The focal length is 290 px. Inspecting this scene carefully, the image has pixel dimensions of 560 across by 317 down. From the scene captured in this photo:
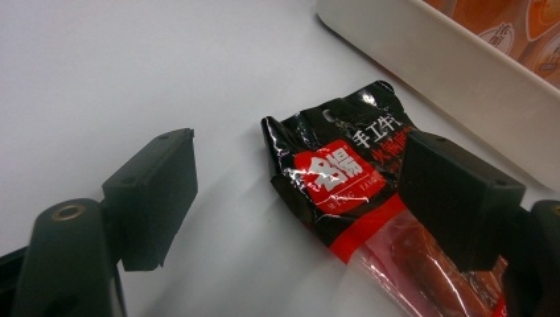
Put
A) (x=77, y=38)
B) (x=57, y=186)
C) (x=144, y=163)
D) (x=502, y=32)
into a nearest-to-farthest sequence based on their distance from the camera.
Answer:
(x=144, y=163)
(x=57, y=186)
(x=77, y=38)
(x=502, y=32)

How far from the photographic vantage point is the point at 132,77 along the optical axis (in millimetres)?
136

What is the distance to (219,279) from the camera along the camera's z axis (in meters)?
0.101

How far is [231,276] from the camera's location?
0.103 metres

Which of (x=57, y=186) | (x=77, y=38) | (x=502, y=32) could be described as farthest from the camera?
(x=502, y=32)

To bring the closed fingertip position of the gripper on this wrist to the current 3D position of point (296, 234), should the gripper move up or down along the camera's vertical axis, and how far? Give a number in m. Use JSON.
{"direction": "down", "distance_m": 0.036}

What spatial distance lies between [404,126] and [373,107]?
0.021m

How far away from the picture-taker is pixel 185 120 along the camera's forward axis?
0.132 metres

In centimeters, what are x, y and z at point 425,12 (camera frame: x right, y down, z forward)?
(8.1, -8.2, 15.9)

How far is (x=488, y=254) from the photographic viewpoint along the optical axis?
7.1 centimetres

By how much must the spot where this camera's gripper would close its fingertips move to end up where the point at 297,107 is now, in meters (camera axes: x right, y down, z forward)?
(0.005, -0.024, 0.052)

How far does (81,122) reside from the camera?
0.117 m

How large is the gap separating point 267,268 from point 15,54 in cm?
14.1

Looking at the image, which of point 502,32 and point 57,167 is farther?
point 502,32

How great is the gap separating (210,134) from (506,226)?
0.366ft

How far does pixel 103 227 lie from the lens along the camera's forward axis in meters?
0.061

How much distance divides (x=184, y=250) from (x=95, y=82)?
8.7cm

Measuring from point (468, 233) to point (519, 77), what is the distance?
0.418 ft

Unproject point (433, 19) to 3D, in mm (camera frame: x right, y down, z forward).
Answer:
(85, -78, 158)

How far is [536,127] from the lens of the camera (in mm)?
161

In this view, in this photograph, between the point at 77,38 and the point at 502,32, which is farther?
the point at 502,32

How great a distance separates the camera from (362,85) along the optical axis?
0.618 ft

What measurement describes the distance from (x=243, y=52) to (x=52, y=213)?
0.442 ft

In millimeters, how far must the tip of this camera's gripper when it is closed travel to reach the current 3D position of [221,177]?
36

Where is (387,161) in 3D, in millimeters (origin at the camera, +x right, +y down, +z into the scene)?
(55, 1, 146)

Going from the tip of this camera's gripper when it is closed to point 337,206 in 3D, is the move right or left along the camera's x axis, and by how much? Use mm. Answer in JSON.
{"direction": "right", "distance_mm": 19}

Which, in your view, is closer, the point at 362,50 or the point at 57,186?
the point at 57,186
